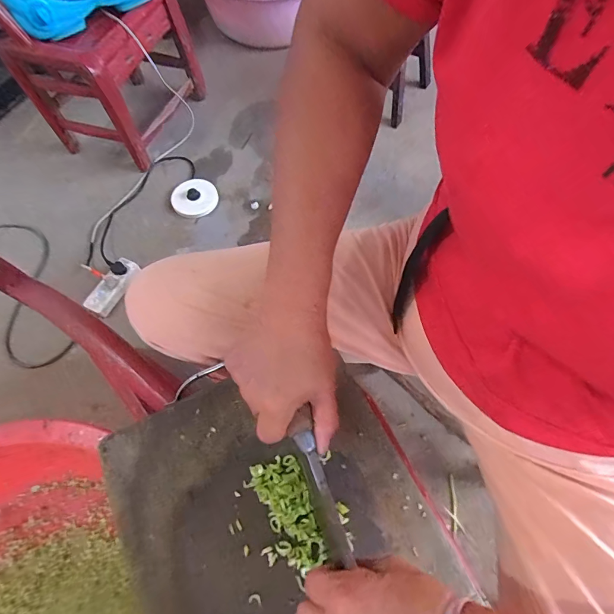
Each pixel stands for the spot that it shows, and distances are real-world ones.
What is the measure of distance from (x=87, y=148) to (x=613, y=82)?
4.033 ft

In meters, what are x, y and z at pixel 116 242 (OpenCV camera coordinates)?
(-0.519, -0.175, 0.999)

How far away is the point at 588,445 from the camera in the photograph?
29.1 centimetres

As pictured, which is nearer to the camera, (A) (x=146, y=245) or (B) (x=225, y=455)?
(B) (x=225, y=455)

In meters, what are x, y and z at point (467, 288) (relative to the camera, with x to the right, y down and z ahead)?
(0.127, -0.014, 0.293)

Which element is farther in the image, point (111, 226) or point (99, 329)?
point (111, 226)

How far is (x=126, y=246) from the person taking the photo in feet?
3.32

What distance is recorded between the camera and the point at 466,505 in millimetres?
692

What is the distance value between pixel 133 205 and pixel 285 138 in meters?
0.86

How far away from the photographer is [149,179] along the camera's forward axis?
1039 mm

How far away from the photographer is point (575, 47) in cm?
14.7

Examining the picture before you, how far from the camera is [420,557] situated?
0.34 meters

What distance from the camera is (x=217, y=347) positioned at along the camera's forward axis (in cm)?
43.1

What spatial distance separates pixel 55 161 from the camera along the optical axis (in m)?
1.06

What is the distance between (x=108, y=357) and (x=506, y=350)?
0.43m

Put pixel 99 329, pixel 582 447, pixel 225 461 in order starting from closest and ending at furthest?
pixel 582 447 → pixel 225 461 → pixel 99 329

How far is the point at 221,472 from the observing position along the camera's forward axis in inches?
14.87

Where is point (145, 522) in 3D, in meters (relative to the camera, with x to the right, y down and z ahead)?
(-0.157, 0.209, 0.356)

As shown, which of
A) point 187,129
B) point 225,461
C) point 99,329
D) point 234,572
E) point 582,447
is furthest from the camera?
point 187,129

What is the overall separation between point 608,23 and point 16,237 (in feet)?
3.99

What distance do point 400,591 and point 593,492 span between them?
22.7 centimetres

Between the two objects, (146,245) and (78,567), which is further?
(146,245)

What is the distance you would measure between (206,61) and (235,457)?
1.22 metres
